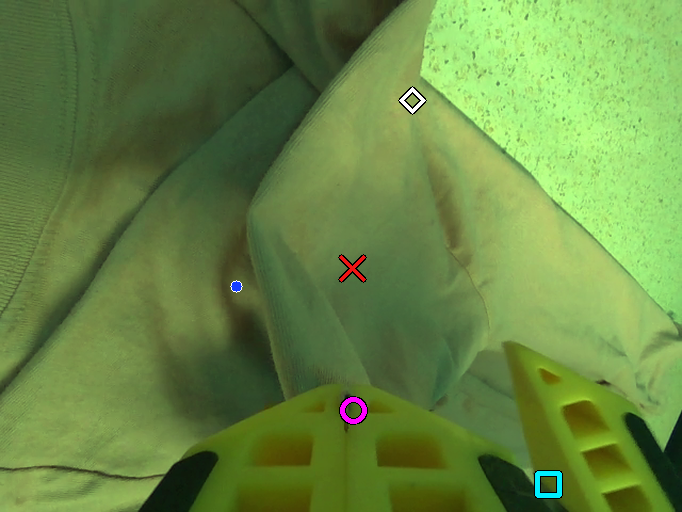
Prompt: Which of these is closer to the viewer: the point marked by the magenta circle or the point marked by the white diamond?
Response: The point marked by the magenta circle

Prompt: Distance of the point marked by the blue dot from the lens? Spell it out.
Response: Seventeen centimetres

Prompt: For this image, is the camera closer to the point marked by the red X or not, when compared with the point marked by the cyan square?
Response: No

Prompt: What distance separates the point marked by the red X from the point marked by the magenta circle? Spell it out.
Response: Eleven centimetres

